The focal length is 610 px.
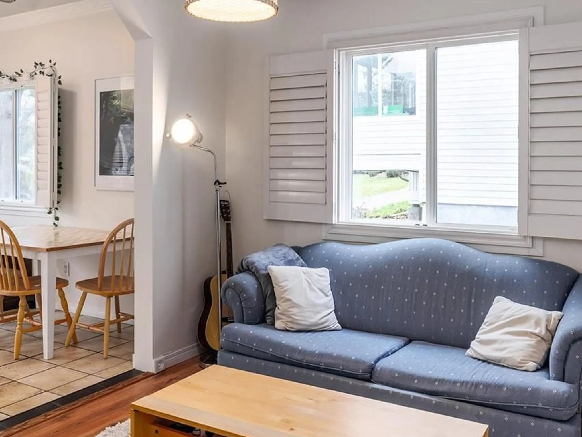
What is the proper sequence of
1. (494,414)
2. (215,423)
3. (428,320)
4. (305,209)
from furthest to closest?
1. (305,209)
2. (428,320)
3. (494,414)
4. (215,423)

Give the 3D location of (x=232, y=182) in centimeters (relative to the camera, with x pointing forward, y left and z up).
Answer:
(451, 43, 28)

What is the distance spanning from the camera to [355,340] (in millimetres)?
3305

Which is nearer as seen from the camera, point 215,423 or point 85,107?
point 215,423

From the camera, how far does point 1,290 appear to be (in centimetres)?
437

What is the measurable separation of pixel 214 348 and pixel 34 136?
269 centimetres

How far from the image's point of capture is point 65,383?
381cm

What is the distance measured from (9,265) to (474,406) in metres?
3.44

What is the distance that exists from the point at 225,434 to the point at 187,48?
2748mm

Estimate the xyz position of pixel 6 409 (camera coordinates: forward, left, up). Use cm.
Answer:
(342, 153, -102)

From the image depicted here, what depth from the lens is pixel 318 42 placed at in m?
4.08

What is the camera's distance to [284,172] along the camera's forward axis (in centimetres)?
422

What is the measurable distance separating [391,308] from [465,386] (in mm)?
839

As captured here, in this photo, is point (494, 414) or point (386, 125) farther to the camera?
point (386, 125)

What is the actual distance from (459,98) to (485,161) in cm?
42

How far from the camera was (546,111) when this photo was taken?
3245 millimetres

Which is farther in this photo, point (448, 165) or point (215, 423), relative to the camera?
point (448, 165)

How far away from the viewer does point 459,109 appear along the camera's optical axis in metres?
3.62

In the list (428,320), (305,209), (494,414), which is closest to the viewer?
(494,414)

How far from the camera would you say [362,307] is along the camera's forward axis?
11.8ft

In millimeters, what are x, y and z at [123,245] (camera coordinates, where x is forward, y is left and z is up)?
(4305, 1163, -181)

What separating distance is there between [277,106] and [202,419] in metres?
2.45

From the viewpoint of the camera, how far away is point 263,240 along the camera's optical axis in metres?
4.42
